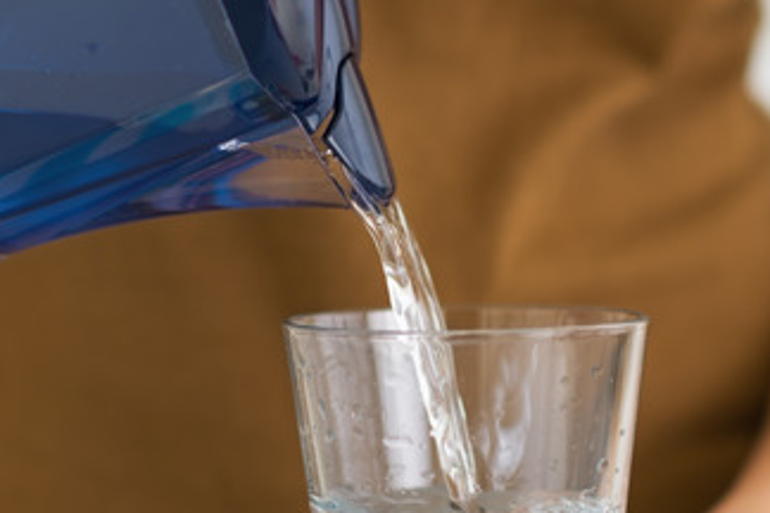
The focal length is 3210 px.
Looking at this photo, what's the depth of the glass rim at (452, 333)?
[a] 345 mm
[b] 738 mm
[b]
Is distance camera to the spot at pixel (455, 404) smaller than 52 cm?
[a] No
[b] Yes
[a]
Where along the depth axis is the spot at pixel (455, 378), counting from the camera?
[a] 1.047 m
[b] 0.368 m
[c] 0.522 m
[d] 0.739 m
[d]
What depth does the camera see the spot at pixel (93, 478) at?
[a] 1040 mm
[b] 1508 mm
[a]
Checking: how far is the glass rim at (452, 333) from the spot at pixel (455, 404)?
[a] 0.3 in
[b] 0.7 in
[b]
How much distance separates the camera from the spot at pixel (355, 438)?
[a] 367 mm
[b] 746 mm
[b]
